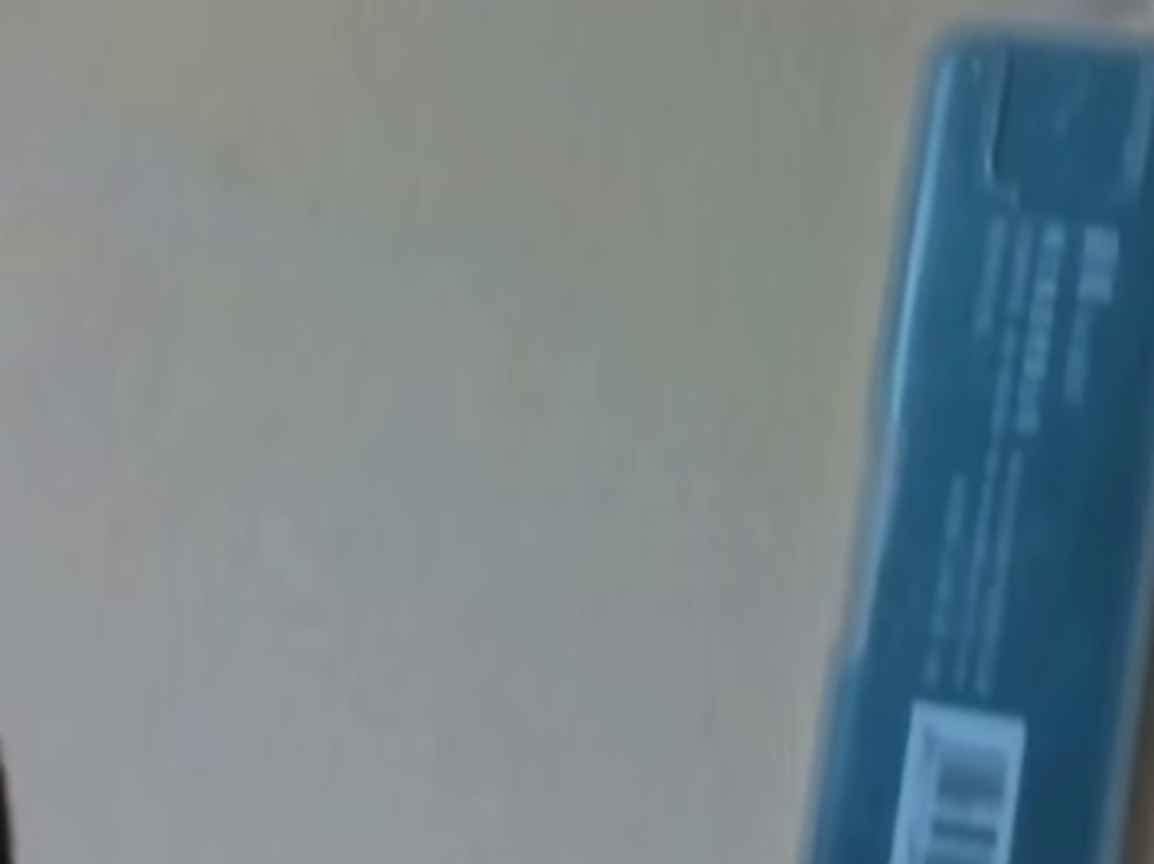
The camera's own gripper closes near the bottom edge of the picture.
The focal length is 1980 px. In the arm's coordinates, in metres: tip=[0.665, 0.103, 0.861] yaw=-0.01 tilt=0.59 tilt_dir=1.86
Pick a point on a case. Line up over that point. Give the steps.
Case: at (1008, 731)
Spot straight below the gripper: (834, 753)
Offset right in the image ≈ 0.019 m
Offset up in the image ≈ 0.002 m
Image right, in the arm's axes = (cos(yaw), sin(yaw)) = (cos(-0.01), sin(-0.01)) = (1.000, -0.010)
Image up, in the arm's axes = (-sin(yaw), cos(yaw)) = (0.010, 1.000)
Move = offset right × image right + offset up × image up = 0.019 × (1.000, -0.010) + 0.002 × (0.010, 1.000) = (0.019, 0.002) m
New position = tip + move = (0.665, 0.103) + (0.019, 0.002) = (0.684, 0.105) m
Length of the move = √(0.019² + 0.002²) = 0.019 m
Lined up to begin with (within 0.02 m)? 0.019 < 0.02, so yes
